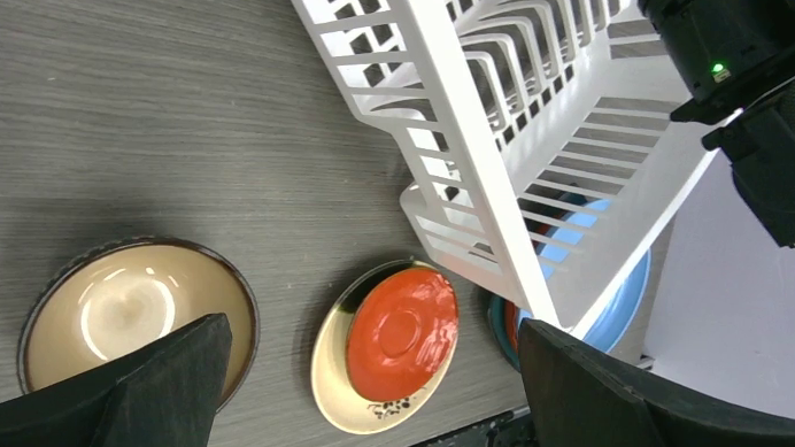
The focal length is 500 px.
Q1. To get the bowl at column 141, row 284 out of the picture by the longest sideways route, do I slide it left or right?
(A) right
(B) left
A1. A

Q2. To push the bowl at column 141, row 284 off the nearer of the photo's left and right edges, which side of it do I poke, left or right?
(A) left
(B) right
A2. B

